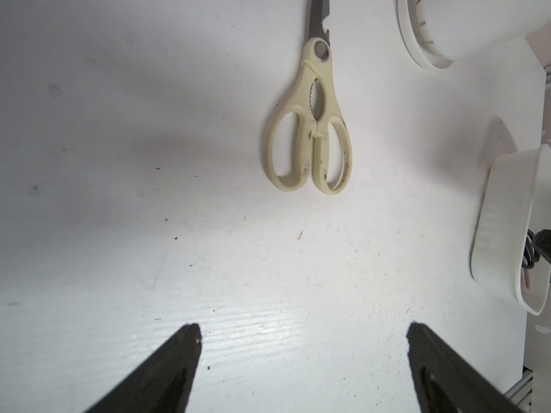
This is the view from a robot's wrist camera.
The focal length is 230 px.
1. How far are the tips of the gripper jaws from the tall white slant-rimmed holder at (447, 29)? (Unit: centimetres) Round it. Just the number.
30
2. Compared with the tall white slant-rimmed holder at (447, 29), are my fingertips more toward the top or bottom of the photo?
bottom
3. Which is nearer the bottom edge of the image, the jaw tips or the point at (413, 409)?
the point at (413, 409)
